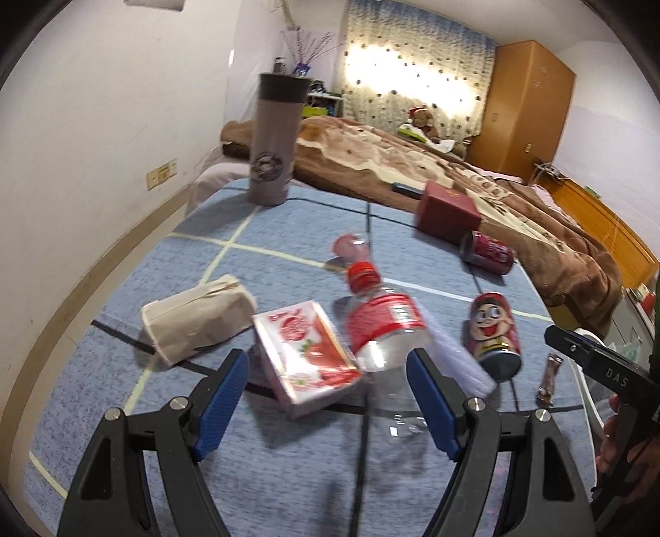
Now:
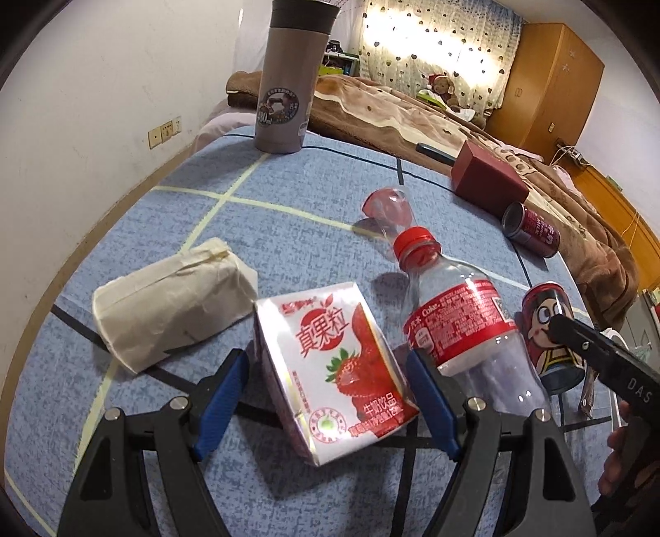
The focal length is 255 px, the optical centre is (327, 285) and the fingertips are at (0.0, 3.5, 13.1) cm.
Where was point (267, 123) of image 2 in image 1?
[258, 180]
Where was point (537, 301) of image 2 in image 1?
[477, 308]
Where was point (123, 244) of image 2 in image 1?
[152, 277]
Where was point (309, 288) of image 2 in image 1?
[288, 306]
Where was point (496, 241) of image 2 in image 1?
[451, 266]
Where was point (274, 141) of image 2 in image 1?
[264, 195]
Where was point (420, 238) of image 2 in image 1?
[362, 269]
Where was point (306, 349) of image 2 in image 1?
[284, 341]
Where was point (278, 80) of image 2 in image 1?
[266, 145]
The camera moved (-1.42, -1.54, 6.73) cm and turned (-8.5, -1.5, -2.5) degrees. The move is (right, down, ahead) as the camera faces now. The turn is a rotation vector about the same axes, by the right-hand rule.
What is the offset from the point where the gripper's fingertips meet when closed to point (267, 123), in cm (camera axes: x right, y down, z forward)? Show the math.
Match in image 1: (258, 180)
Lens distortion: too large to triangulate
Depth by eye ≈ 24.4 cm
Right of the camera ≈ -6.9 cm
Down from the camera ≈ -18.6 cm
From the fingertips = (right, down, depth) − fingertips = (-6.9, -18.6, 24.4) − (0.0, 3.5, 13.1) = (-6.9, -22.1, 11.3) cm
Between the fingers? no
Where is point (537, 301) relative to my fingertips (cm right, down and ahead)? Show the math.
Match in image 1: (477, 308)
Lens distortion: too large to triangulate
Depth by eye ≈ 15.4 cm
Right of the camera ≈ 17.0 cm
Down from the camera ≈ 1.3 cm
From the fingertips = (right, down, depth) − fingertips = (17.0, 1.3, 15.4) − (0.0, 3.5, 13.1) = (17.0, -2.2, 2.3) cm
Between the fingers? no
